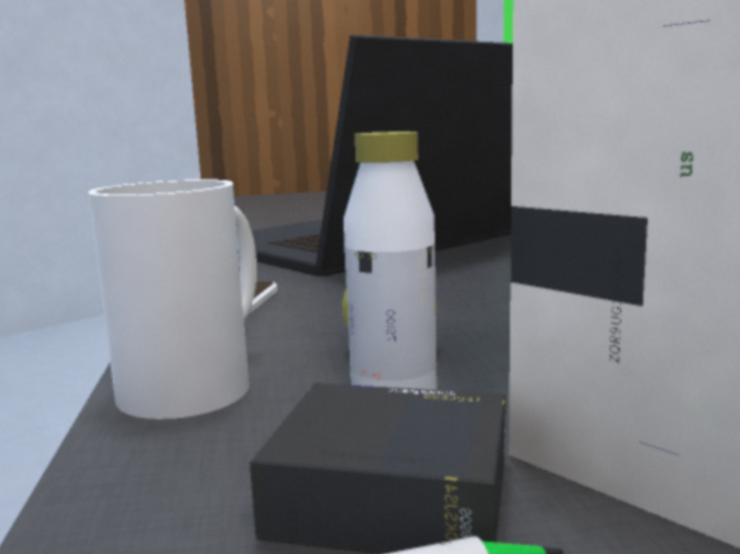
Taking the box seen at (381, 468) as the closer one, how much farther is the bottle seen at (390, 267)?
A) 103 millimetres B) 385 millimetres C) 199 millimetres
A

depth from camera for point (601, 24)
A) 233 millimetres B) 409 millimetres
A

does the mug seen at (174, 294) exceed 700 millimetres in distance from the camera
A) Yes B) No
B

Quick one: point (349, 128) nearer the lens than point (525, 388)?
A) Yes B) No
B

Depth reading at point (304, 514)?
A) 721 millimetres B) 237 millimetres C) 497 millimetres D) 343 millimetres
B

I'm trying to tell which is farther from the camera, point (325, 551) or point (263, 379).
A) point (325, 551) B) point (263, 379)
B

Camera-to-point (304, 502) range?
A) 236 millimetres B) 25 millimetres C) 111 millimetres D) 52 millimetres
A

